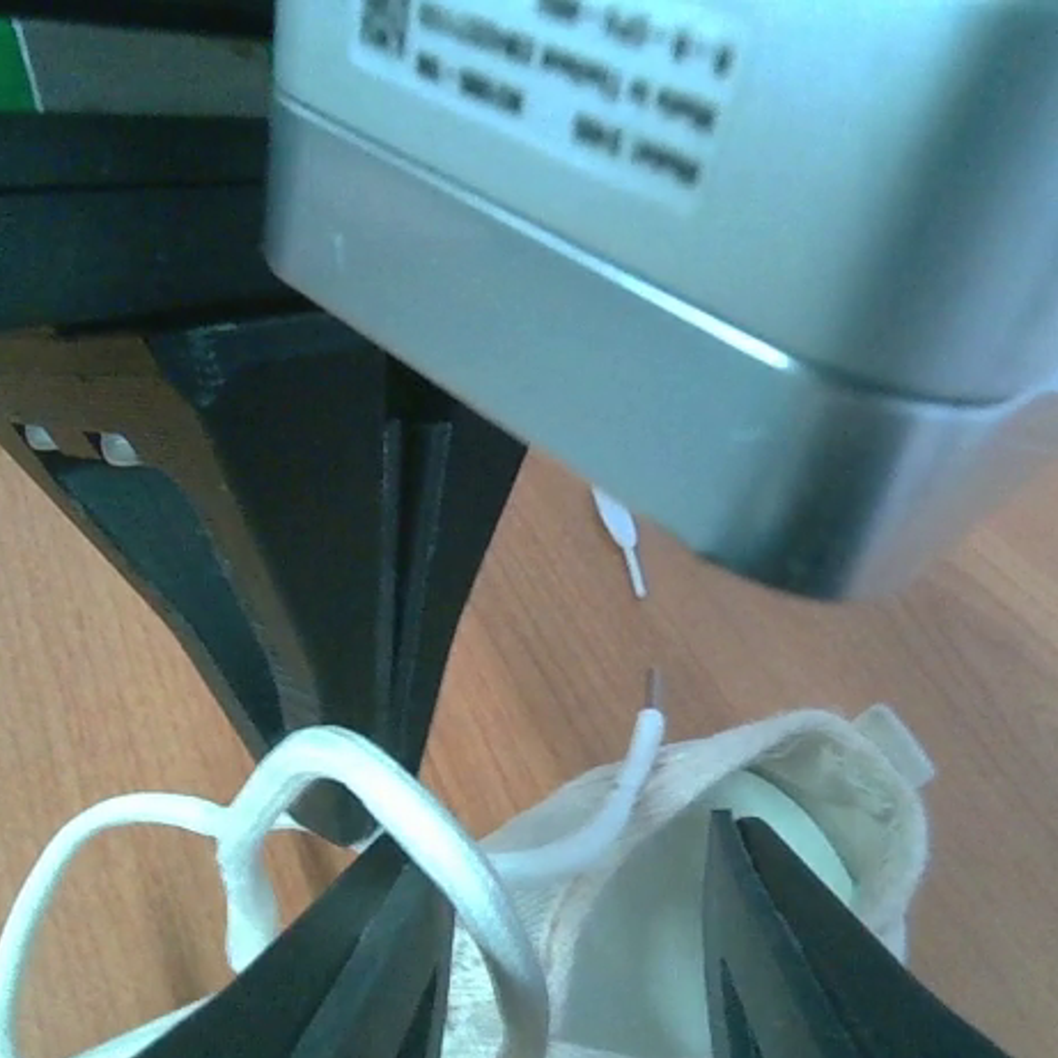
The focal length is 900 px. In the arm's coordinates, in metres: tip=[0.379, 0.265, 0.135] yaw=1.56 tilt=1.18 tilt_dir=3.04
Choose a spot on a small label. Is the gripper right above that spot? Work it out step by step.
Small label: at (620, 90)
Where the gripper would land: (577, 867)
Gap right in the picture ≈ -0.016 m, after correcting for the viewing angle (in raw pixels, the point is right of the landing spot)
Gap up in the picture ≈ -0.002 m
Picture right, in the arm's axes = (cos(yaw), sin(yaw)) = (cos(1.56), sin(1.56)) = (0.011, 1.000)
Picture up, in the arm's axes = (-sin(yaw), cos(yaw)) = (-1.000, 0.011)
Move = gap right × picture right + gap up × picture up = -0.016 × (0.011, 1.000) + (-0.002) × (-1.000, 0.011) = (0.002, -0.016) m
New position = tip + move = (0.379, 0.265) + (0.002, -0.016) = (0.381, 0.249) m
Length of the move = √(0.002² + (-0.016)²) = 0.016 m
Lined up (within 0.02 m)? 0.016 < 0.02, so yes
